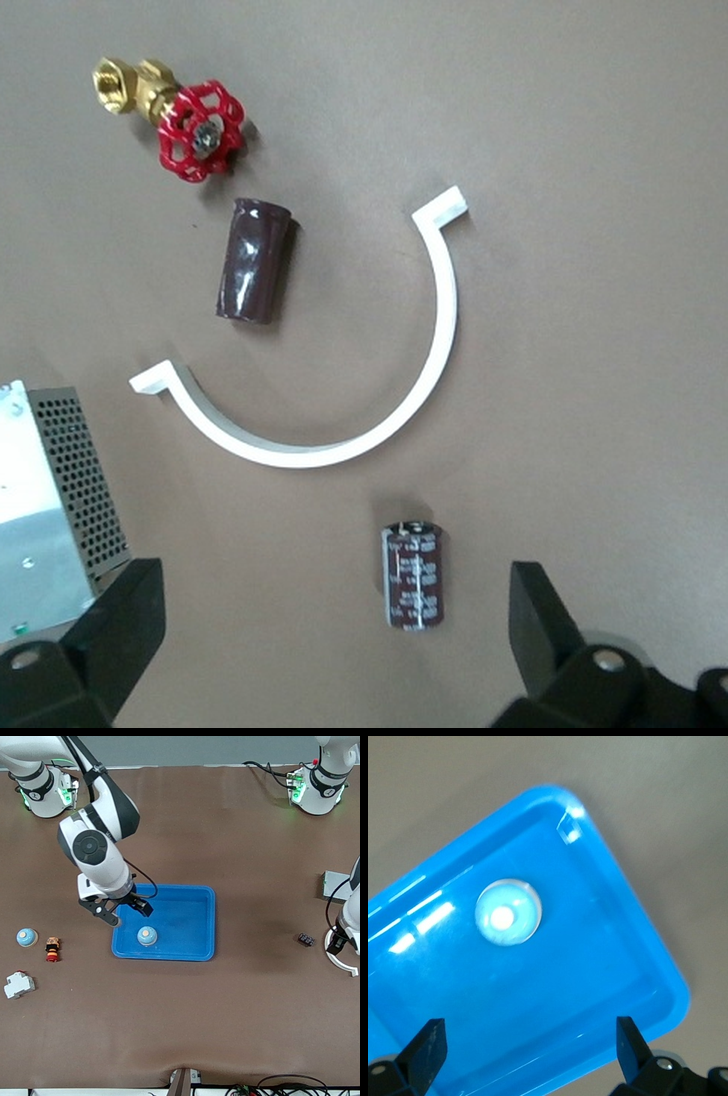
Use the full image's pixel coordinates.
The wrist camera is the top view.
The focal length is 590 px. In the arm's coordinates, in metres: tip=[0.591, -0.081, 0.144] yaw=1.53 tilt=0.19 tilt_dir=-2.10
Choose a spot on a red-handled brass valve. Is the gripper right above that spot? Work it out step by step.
Red-handled brass valve: at (193, 123)
Spot straight below the gripper: (402, 487)
Offset right in the image: about -0.093 m
Offset up in the image: about 0.183 m
Image right, in the arm's axes = (cos(yaw), sin(yaw)) = (cos(1.53), sin(1.53)) = (0.041, 0.999)
Image up, in the arm's axes = (-sin(yaw), cos(yaw)) = (-0.999, 0.041)
Move = offset right * image right + offset up * image up = -0.093 * (0.041, 0.999) + 0.183 * (-0.999, 0.041) = (-0.187, -0.085) m
New position = tip + move = (0.591, -0.081) + (-0.187, -0.085) = (0.404, -0.166) m
Length of the move = sqrt((-0.187)^2 + (-0.085)^2) = 0.205 m
Lined up (within 0.02 m)? 0.205 >= 0.02, so no
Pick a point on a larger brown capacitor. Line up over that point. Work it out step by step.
Larger brown capacitor: at (255, 261)
Spot straight below the gripper: (402, 487)
Offset right in the image: about -0.070 m
Offset up in the image: about 0.119 m
Image right, in the arm's axes = (cos(yaw), sin(yaw)) = (cos(1.53), sin(1.53)) = (0.041, 0.999)
Image up, in the arm's axes = (-sin(yaw), cos(yaw)) = (-0.999, 0.041)
Move = offset right * image right + offset up * image up = -0.070 * (0.041, 0.999) + 0.119 * (-0.999, 0.041) = (-0.122, -0.065) m
New position = tip + move = (0.591, -0.081) + (-0.122, -0.065) = (0.469, -0.146) m
Length of the move = sqrt((-0.122)^2 + (-0.065)^2) = 0.138 m
Lined up to begin with (within 0.02 m)? 0.138 >= 0.02, so no
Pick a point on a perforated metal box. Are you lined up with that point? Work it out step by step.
Perforated metal box: at (4, 509)
Spot straight below the gripper: (402, 487)
Offset right in the image: about -0.212 m
Offset up in the image: about -0.009 m
Image right, in the arm's axes = (cos(yaw), sin(yaw)) = (cos(1.53), sin(1.53)) = (0.041, 0.999)
Image up, in the arm's axes = (-sin(yaw), cos(yaw)) = (-0.999, 0.041)
Move = offset right * image right + offset up * image up = -0.212 * (0.041, 0.999) + (-0.009) * (-0.999, 0.041) = (0.000, -0.212) m
New position = tip + move = (0.591, -0.081) + (0.000, -0.212) = (0.591, -0.293) m
Length of the move = sqrt(0.000^2 + (-0.212)^2) = 0.212 m
Lined up (within 0.02 m)? 0.212 >= 0.02, so no
